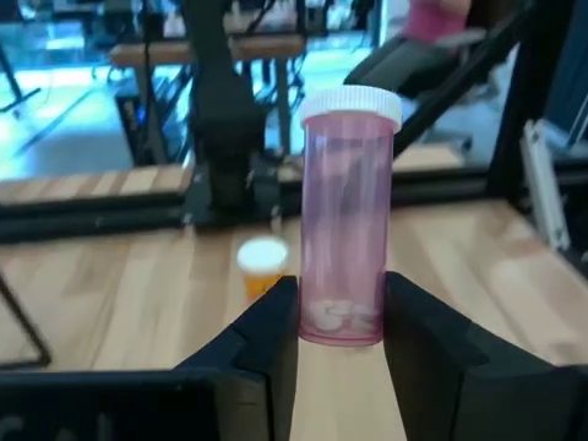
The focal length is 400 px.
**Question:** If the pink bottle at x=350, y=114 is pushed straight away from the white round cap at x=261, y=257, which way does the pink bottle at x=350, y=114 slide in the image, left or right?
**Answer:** right

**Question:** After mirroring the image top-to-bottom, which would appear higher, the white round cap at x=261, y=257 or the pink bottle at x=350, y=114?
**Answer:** the white round cap

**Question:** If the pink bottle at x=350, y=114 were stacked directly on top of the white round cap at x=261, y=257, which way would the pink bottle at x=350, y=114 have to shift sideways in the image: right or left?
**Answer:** left

